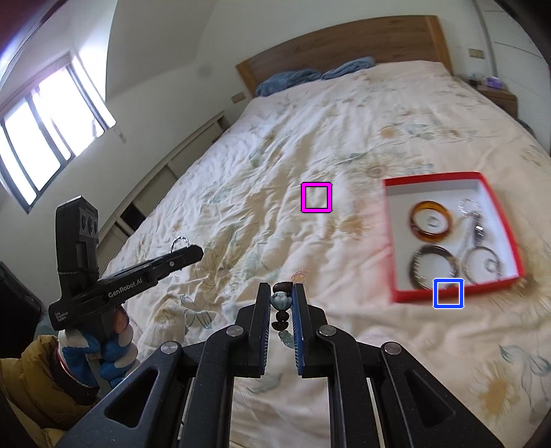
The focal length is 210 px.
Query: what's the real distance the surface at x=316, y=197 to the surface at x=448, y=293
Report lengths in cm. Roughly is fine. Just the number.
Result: 32
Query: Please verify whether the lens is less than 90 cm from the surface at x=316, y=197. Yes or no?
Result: Yes
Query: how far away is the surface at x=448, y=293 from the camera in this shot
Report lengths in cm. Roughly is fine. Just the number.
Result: 19
